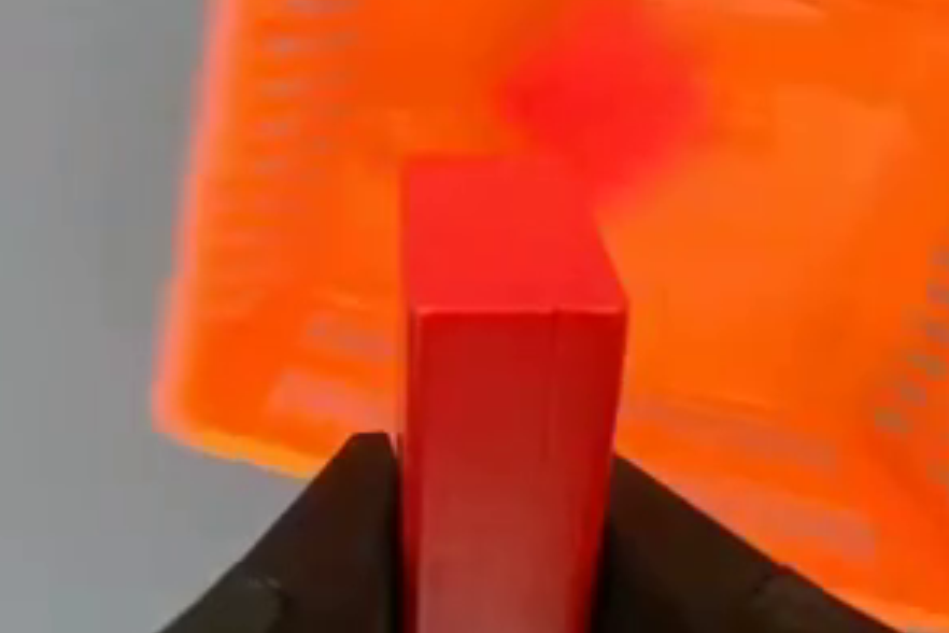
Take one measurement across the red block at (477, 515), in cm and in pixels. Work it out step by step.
Real size ≈ 1.4 cm
Endpoints: (406, 514), (603, 517)
Size in pixels = √((603 − 406)² + (517 − 514)²) = 197 px
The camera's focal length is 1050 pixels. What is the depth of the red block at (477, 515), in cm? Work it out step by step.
Distance from the camera = focal length × real size / size in pixels = 1050 × 1.4 / 197 = 7.5 cm
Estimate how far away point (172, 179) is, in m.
0.234
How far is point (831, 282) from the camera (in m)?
0.213
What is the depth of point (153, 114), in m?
0.230
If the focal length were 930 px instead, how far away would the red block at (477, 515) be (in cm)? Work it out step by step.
Distance from the camera = focal length × real size / size in pixels = 930 × 1.4 / 197 = 6.6 cm
